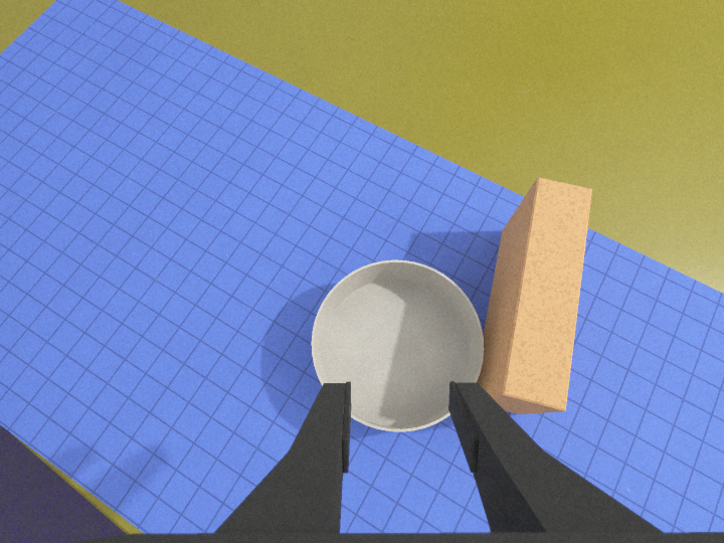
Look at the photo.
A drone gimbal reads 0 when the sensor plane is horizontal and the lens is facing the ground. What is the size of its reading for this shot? 19°
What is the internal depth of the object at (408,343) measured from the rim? 1 inch
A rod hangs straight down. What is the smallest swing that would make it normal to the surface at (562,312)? 0°
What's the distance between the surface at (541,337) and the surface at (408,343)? 3 inches
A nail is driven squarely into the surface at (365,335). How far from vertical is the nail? 0°
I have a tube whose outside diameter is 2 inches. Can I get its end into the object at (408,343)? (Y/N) Y
